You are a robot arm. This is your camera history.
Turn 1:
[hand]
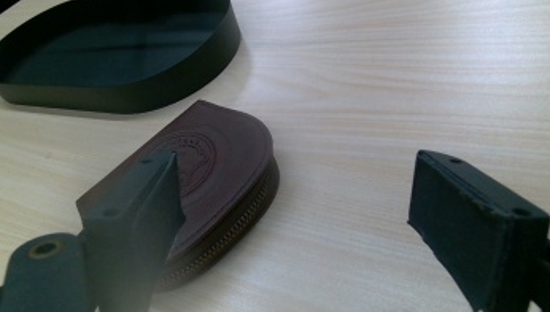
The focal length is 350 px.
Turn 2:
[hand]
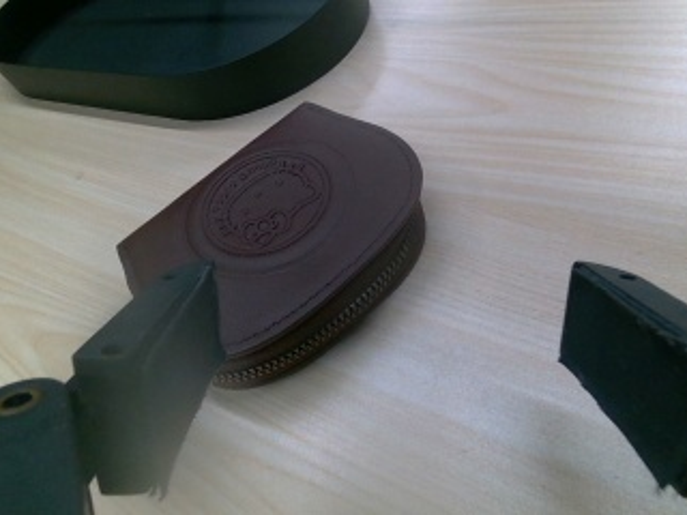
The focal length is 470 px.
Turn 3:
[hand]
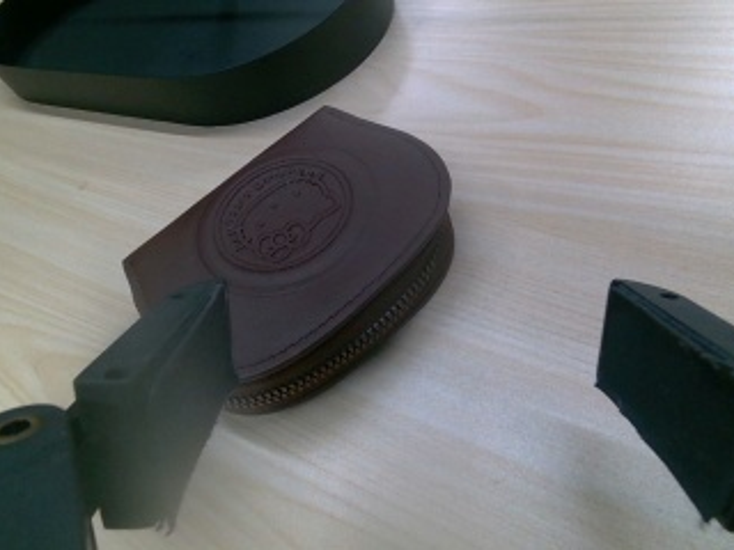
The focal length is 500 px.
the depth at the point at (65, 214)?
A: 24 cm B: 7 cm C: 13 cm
A
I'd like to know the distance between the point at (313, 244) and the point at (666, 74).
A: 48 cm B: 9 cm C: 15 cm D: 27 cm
C
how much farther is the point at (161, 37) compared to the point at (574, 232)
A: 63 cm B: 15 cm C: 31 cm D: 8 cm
B
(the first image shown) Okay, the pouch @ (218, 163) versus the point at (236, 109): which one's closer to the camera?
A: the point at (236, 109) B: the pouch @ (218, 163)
B
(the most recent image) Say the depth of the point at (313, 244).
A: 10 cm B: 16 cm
B
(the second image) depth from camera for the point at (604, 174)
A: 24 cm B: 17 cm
B
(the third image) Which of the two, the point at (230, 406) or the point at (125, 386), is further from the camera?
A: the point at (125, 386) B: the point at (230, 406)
B
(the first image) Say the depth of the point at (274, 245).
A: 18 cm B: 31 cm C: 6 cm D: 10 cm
A
